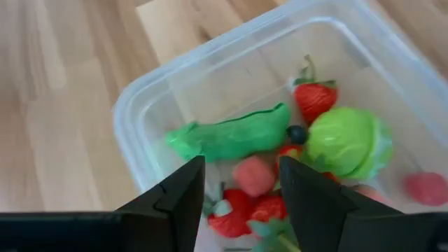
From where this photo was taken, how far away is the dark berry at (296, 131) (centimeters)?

15.6

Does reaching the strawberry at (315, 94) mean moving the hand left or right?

right

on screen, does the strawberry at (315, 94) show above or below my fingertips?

above

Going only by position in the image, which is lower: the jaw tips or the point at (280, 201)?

the point at (280, 201)

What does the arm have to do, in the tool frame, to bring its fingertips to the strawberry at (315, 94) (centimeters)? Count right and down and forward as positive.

[+5.4, -2.3, +6.6]

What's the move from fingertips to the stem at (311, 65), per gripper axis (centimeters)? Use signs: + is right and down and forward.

[+6.8, -3.9, +11.8]

